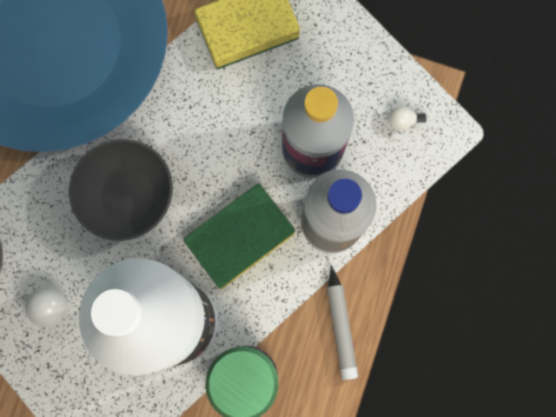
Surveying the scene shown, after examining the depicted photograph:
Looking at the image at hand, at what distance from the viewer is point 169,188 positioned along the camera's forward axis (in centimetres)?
77.4

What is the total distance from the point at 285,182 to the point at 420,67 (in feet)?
0.67

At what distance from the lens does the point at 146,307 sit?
0.51m

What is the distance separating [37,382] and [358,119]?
1.474 feet

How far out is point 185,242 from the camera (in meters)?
0.78

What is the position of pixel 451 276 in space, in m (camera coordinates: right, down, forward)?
(0.376, 0.148, 1.591)

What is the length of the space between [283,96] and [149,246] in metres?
0.22

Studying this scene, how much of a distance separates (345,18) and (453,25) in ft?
3.05

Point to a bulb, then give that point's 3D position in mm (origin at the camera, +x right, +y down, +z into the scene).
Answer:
(405,118), at (139, -98, 799)

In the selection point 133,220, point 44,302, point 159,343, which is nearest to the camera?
point 159,343

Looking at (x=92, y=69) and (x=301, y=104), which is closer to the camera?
(x=301, y=104)

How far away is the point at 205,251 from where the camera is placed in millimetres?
775

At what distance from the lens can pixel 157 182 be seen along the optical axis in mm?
802

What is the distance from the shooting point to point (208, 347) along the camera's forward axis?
2.511ft

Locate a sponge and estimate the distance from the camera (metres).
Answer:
(245, 28), 0.815 metres

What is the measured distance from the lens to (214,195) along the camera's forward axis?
81.0cm

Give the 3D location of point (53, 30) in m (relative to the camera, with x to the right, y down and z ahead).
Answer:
(-0.257, -0.203, 0.839)

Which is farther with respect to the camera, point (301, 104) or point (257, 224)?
point (257, 224)

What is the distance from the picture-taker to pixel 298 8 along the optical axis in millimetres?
849
